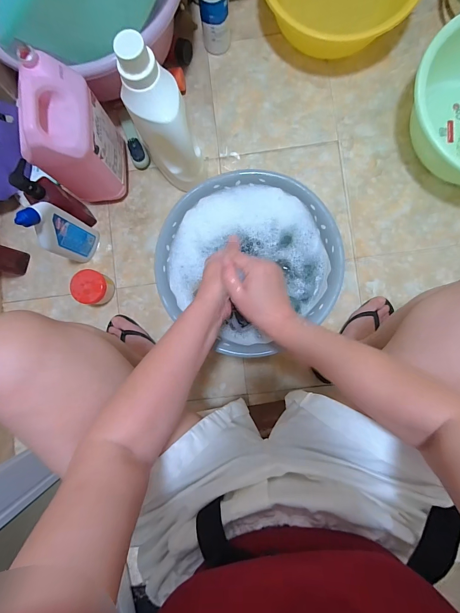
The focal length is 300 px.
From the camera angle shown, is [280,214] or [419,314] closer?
[419,314]

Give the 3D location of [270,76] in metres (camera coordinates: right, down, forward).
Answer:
(0.091, -0.521, 0.671)

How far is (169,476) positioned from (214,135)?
68.7 cm

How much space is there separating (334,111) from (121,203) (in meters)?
0.52

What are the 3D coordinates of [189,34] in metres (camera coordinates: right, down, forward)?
(-0.091, -0.604, 0.657)

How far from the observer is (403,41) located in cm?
65.4

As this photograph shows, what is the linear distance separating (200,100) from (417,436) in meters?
0.75

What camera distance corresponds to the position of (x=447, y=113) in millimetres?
655

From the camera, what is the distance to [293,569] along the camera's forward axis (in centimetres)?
20.9

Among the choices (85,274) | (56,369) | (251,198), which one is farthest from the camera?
(85,274)

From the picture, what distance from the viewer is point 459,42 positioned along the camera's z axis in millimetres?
605

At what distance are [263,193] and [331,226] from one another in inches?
4.72

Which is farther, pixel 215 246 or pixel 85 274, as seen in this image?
pixel 85 274

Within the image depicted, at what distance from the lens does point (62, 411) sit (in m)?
0.29

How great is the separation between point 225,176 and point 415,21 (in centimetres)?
60.8

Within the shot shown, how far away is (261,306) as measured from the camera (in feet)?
1.15

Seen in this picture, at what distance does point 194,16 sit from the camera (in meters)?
0.65

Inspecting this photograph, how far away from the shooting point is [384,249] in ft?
2.19

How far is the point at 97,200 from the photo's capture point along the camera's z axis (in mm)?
650

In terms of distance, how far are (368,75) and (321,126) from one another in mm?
165

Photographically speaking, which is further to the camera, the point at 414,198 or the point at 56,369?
the point at 414,198

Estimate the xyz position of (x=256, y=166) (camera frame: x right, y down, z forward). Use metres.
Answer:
(0.060, -0.319, 0.675)

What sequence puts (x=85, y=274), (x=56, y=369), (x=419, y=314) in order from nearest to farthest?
1. (x=56, y=369)
2. (x=419, y=314)
3. (x=85, y=274)
